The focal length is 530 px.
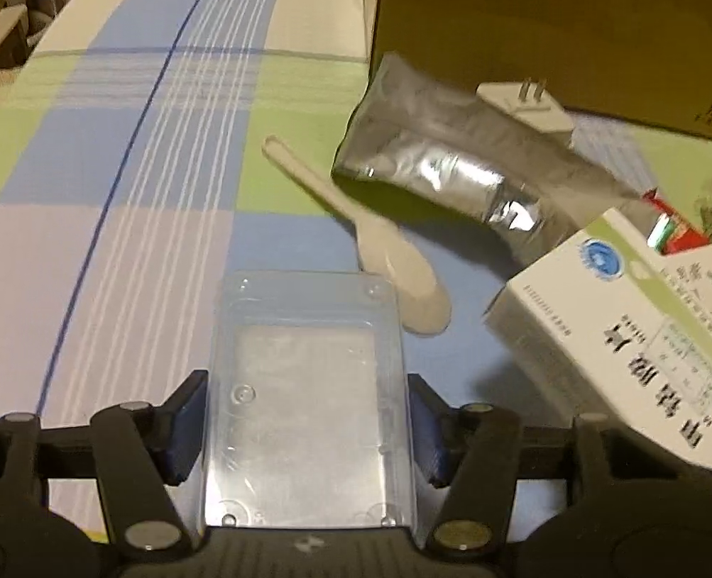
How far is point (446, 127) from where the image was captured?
258 mm

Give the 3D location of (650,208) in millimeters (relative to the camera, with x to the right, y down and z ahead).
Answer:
(163, -41, 257)

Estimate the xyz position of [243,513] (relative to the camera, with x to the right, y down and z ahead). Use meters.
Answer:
(-0.025, 0.052, 0.112)

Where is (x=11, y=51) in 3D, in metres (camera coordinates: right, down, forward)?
(-0.875, -0.603, 1.043)

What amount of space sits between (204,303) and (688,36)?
381 millimetres

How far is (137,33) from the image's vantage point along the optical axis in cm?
37.5

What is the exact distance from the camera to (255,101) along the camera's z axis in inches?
13.15

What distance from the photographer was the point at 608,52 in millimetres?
325

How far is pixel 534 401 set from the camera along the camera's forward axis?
0.23m

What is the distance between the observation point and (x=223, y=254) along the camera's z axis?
0.841ft

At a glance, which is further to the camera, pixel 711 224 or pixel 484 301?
pixel 711 224

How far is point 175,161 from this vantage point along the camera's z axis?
0.957 ft

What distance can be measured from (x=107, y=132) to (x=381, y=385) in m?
0.27

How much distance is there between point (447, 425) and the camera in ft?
0.36

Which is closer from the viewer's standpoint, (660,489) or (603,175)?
(660,489)

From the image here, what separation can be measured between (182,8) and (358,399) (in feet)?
1.36

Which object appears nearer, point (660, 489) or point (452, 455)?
point (660, 489)

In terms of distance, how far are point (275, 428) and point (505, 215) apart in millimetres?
161

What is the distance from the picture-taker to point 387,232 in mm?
252

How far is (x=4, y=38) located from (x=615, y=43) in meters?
1.29

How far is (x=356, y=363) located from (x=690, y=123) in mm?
407

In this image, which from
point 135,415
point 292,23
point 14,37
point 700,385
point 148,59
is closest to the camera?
point 135,415

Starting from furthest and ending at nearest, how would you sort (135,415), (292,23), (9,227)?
(292,23), (9,227), (135,415)
